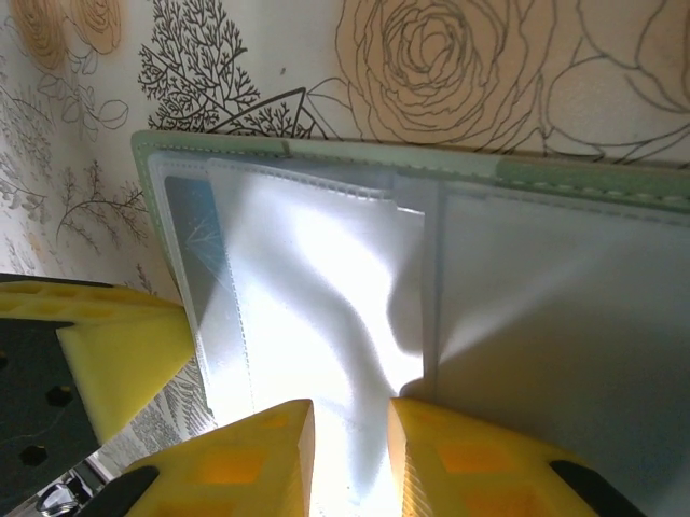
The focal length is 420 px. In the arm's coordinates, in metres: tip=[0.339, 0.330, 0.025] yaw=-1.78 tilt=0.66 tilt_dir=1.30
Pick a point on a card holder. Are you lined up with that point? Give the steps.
Card holder: pixel (325, 151)
Spot straight below the gripper: (371, 400)
Offset right in the image ≈ -0.013 m
Offset up in the image ≈ 0.056 m
Image right, in the arm's axes = (cos(yaw), sin(yaw)) = (cos(-1.78), sin(-1.78)) = (-0.208, -0.978)
Image up, in the arm's axes = (-sin(yaw), cos(yaw)) = (0.978, -0.208)
Move = offset right × image right + offset up × image up = -0.013 × (-0.208, -0.978) + 0.056 × (0.978, -0.208) = (0.057, 0.001) m
Target = tip + move = (0.339, 0.330) + (0.057, 0.001) = (0.396, 0.331) m
Length of the move = √(0.057² + 0.001²) = 0.057 m
Lined up (within 0.02 m)? 0.057 ≥ 0.02, so no
